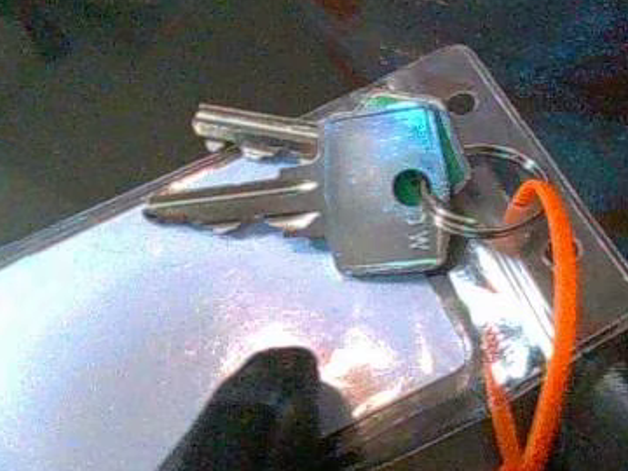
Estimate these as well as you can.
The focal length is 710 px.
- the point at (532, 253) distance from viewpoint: 4.3 inches
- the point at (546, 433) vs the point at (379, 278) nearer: The point at (546, 433)
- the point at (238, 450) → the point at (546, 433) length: 1.6 inches
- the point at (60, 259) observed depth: 5.0 inches
